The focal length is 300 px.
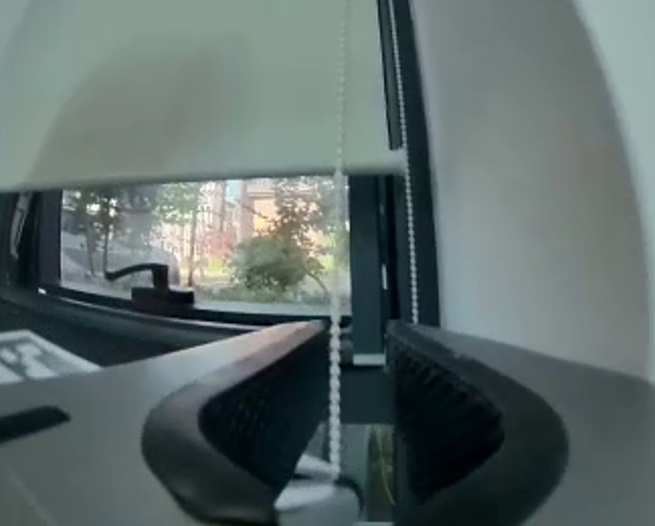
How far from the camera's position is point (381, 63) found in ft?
0.820

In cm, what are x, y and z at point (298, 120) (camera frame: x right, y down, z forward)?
(-3.0, -13.1, 26.3)

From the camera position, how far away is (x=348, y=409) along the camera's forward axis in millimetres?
333

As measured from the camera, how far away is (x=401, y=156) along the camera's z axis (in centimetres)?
25.1

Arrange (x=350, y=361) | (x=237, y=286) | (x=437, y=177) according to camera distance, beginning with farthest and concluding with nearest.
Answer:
(x=237, y=286) > (x=350, y=361) > (x=437, y=177)

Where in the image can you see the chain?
(342, 71)

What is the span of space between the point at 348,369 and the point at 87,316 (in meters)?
0.347

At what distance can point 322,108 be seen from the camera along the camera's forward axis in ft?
0.852

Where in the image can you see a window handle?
[156,278]

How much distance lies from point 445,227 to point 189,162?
0.811 ft

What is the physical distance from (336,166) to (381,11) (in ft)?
0.607

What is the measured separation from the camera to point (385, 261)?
31.3 cm

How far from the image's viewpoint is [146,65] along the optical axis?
0.289 m

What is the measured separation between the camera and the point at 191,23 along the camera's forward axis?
0.280 m

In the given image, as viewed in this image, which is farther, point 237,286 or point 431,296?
point 237,286

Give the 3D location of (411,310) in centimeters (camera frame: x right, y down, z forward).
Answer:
(7.5, 4.5, 27.6)

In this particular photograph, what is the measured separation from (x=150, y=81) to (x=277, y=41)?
0.520 ft

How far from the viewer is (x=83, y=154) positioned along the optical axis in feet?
0.994

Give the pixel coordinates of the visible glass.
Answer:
[219, 241]

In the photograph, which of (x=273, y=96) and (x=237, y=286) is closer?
(x=273, y=96)
